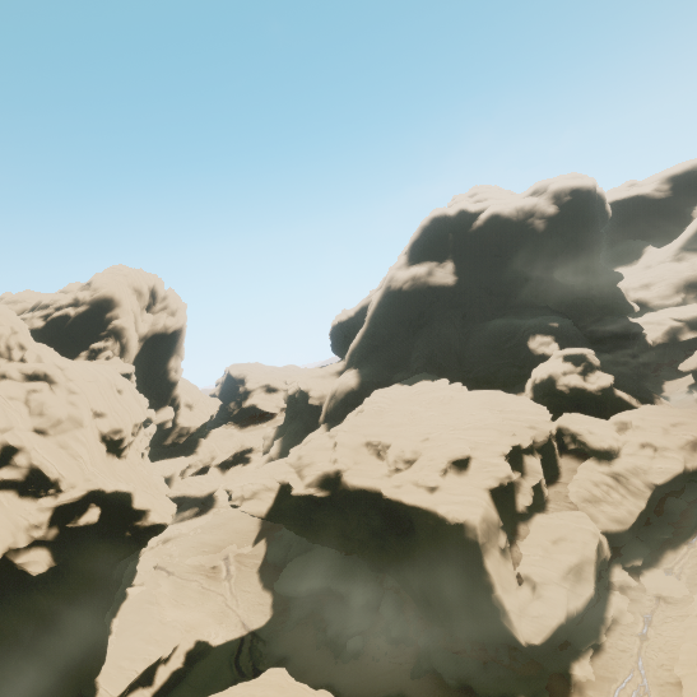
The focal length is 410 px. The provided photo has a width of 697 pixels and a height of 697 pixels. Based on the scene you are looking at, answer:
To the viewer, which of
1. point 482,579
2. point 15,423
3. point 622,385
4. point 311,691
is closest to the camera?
point 311,691

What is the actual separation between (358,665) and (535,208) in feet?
237

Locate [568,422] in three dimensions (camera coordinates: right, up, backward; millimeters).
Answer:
(22943, -7642, -44580)

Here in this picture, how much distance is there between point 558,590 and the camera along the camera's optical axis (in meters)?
31.4

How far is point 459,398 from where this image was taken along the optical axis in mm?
52579

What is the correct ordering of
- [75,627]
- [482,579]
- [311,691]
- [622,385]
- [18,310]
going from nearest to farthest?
[311,691] → [482,579] → [75,627] → [622,385] → [18,310]

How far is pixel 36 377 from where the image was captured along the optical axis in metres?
46.2

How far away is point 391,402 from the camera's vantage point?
2178 inches

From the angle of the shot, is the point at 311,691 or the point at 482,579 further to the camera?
the point at 482,579

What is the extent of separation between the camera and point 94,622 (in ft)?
123

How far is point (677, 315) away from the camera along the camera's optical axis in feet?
222

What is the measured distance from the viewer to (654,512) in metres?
37.9

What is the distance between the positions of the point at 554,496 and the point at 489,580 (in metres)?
11.3

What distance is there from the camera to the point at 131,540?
39.4 meters

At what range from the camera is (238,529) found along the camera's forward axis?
6868 centimetres

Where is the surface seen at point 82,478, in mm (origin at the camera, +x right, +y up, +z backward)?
(-26250, -12746, -39227)

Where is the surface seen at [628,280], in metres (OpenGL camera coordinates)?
(52.34, 12.84, -79.27)

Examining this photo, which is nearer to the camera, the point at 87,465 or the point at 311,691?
the point at 311,691

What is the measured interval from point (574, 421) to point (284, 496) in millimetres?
32281

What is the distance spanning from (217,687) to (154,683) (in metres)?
6.33

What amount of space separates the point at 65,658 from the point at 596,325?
7382 centimetres

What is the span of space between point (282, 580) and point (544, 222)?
67.9m

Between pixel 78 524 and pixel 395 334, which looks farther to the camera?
pixel 395 334
